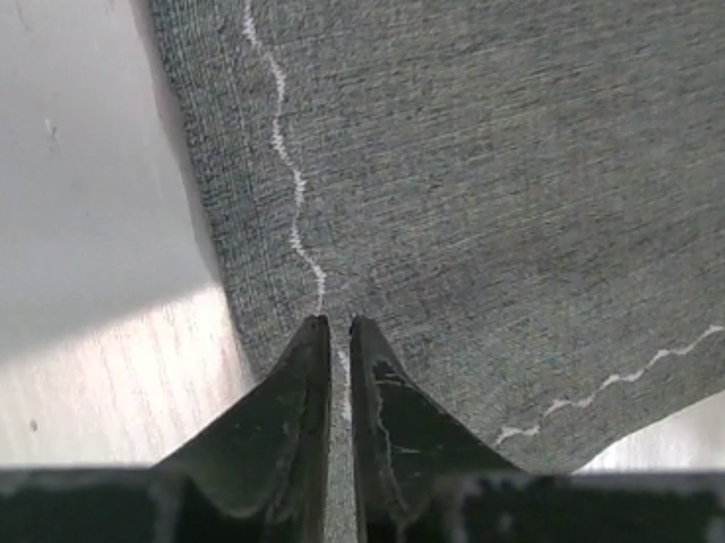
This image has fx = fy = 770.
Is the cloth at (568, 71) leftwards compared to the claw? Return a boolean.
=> False
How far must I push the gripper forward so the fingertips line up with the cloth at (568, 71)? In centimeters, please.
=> 7.0 cm
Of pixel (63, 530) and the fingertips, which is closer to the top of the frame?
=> The fingertips
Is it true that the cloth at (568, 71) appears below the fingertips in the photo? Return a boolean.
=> False
